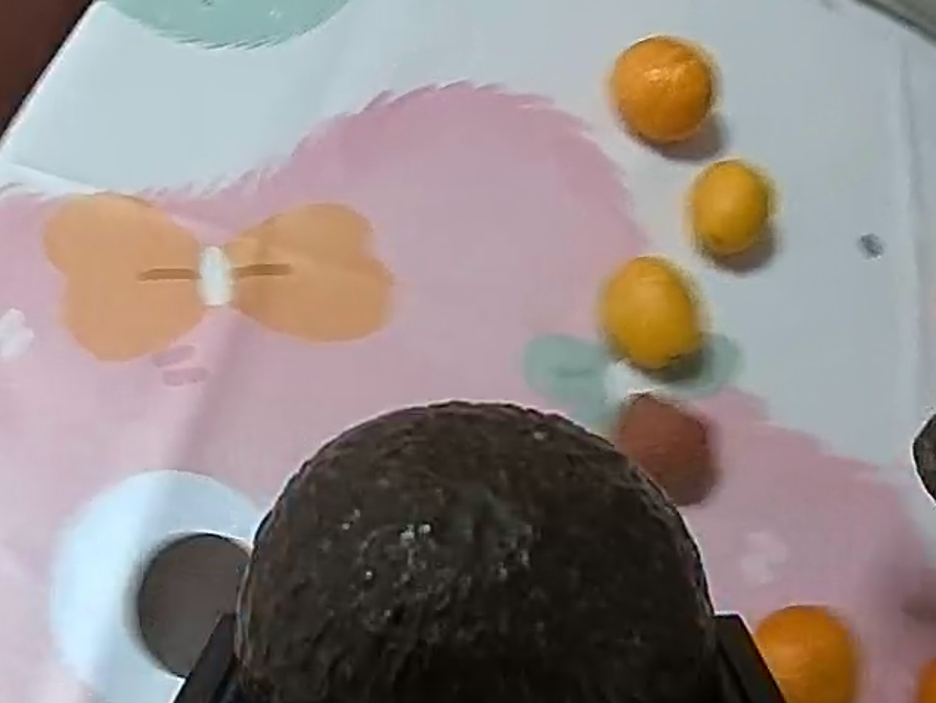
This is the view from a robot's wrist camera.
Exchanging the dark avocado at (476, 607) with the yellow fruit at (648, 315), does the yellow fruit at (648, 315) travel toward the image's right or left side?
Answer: left
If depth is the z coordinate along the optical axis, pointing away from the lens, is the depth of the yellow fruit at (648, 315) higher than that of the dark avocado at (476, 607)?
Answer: yes
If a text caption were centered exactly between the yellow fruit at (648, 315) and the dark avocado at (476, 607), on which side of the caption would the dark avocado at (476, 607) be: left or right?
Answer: left
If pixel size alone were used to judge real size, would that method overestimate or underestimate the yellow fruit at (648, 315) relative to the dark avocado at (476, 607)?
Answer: underestimate
